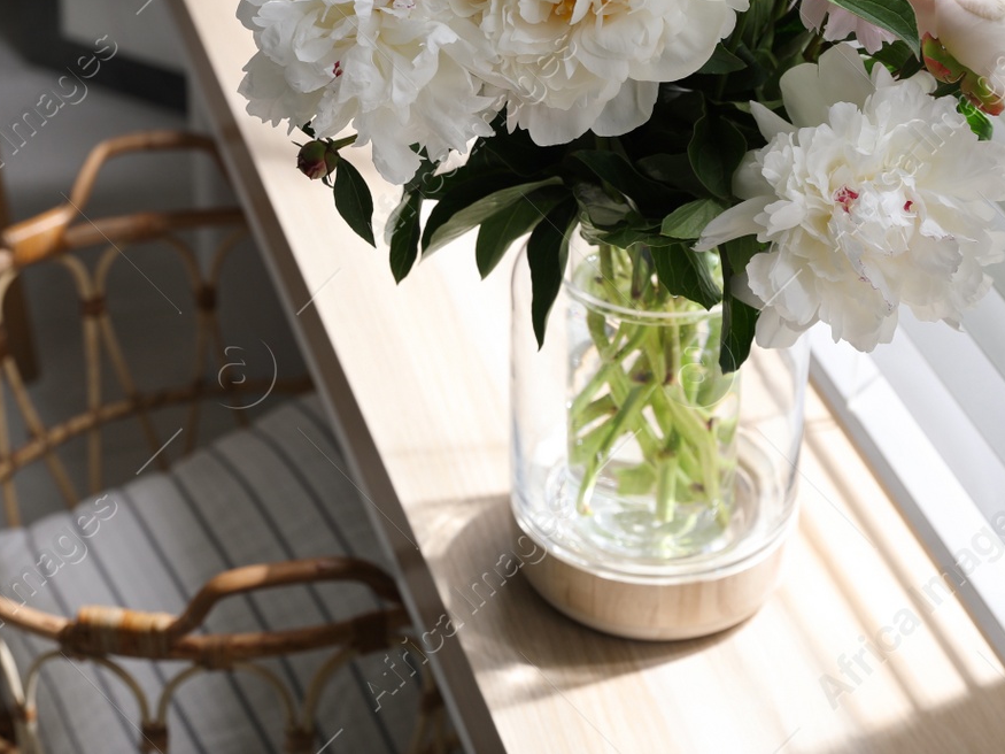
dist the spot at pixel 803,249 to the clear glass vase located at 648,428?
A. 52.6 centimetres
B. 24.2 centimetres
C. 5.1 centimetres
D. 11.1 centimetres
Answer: B. 24.2 centimetres
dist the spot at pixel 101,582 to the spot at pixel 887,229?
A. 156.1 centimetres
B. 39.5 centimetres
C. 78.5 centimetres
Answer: C. 78.5 centimetres
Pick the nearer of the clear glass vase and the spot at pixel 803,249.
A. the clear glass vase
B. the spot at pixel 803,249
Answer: B. the spot at pixel 803,249
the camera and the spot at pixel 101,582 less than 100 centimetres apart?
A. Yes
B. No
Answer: B. No
